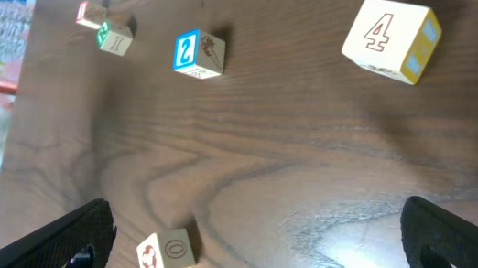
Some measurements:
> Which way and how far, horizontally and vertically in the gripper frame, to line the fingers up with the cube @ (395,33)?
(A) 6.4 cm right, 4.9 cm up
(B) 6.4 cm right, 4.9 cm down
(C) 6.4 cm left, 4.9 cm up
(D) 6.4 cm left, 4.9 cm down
A
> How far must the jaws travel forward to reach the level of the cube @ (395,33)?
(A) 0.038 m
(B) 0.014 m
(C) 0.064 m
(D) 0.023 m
C
